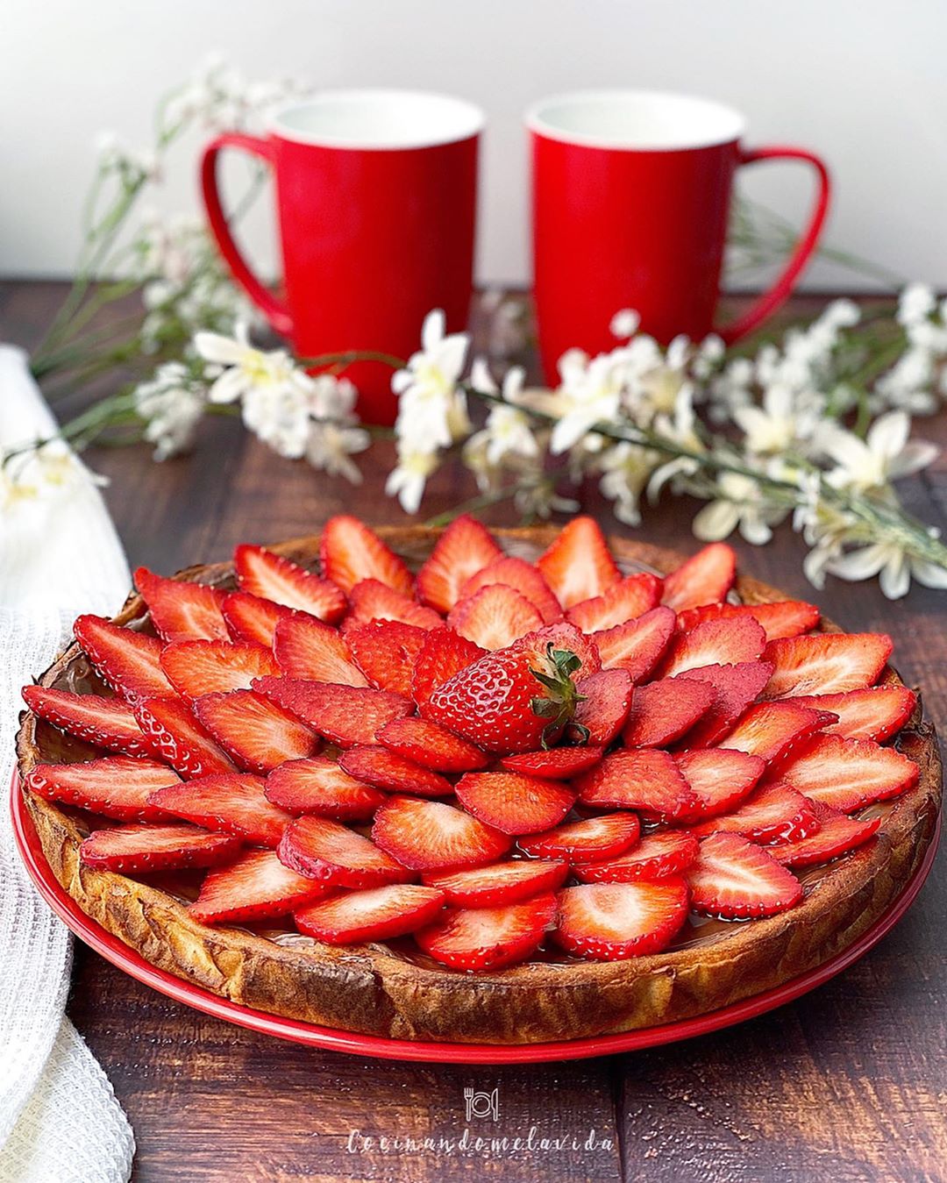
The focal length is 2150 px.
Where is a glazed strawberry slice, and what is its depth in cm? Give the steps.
Position in the image: (156, 848)
Edges: (80, 850), (239, 846)
Span in the image = √((239 − 80)² + (850 − 846)²) = 159 px
Real span ≈ 4.1 cm
Depth = focal length × real span / span in the image = 2150 × 4.1 / 159 = 55.4 cm
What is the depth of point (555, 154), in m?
0.842
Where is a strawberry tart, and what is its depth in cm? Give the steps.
Position in the image: (480, 779)
Edges: (19, 758), (934, 793)
Span in the image = √((934 − 19)² + (793 − 758)²) = 916 px
Real span ≈ 24.7 cm
Depth = focal length × real span / span in the image = 2150 × 24.7 / 916 = 58.0 cm
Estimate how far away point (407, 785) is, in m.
0.580
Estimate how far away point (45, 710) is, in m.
0.599
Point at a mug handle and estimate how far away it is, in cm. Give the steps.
Position in the image: (224, 236)
Edges: (217, 136), (281, 335)
Span in the image = √((281 − 217)² + (335 − 136)²) = 209 px
Real span ≈ 8.4 cm
Depth = focal length × real span / span in the image = 2150 × 8.4 / 209 = 86.4 cm
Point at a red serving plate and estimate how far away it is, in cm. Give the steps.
Position in the image: (430, 1048)
Edges: (39, 892), (876, 942)
Span in the image = √((876 − 39)² + (942 − 892)²) = 838 px
Real span ≈ 20.7 cm
Depth = focal length × real span / span in the image = 2150 × 20.7 / 838 = 53.1 cm
